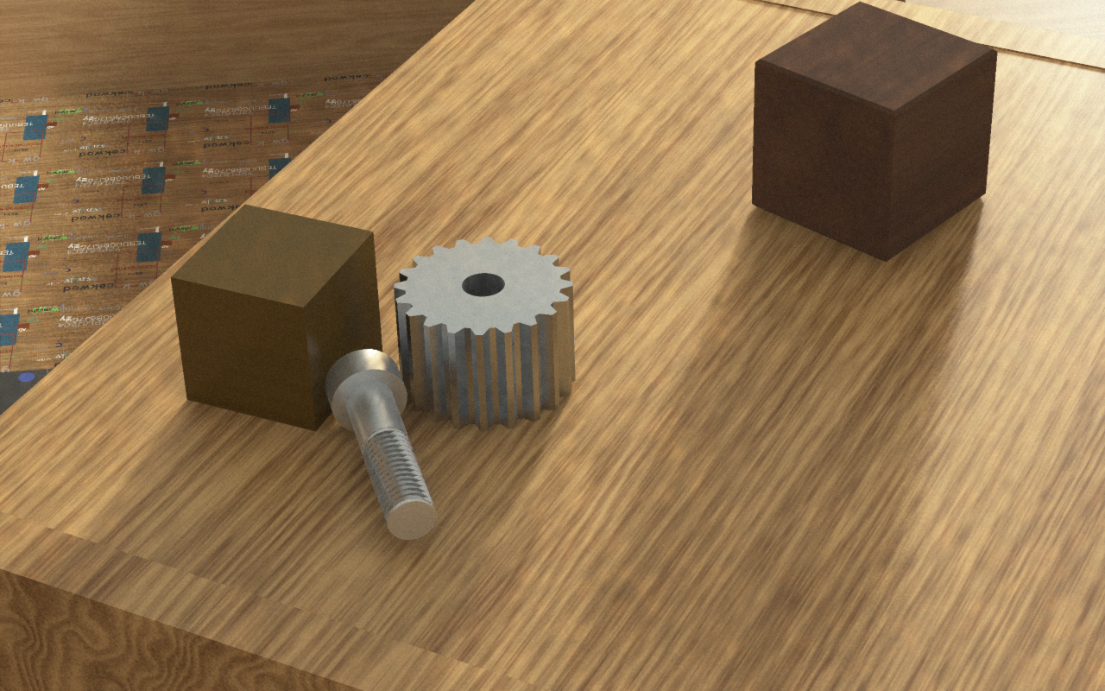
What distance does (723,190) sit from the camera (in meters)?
0.58

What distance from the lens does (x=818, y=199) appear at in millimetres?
562

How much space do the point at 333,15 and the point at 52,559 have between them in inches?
112.56

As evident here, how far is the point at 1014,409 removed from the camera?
510mm

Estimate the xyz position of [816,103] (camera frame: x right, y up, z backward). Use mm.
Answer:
(58, 53, -549)

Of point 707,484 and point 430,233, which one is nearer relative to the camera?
point 707,484

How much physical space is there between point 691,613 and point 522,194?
15.4 cm

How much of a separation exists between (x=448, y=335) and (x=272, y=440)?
0.04 m

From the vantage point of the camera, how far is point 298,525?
485mm

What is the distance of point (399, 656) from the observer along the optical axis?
45.2 centimetres

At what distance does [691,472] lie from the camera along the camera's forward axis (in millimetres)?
495

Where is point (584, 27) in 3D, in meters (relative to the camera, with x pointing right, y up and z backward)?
(0.008, 0.083, -0.654)

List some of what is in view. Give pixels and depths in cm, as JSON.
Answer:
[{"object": "gear", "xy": [485, 332], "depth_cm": 49.6}]

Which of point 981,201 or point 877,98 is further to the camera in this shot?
point 981,201

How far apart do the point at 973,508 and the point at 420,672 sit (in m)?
0.11

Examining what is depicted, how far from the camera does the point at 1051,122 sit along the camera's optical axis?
1.990 ft

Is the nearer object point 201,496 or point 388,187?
point 201,496

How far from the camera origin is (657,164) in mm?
595
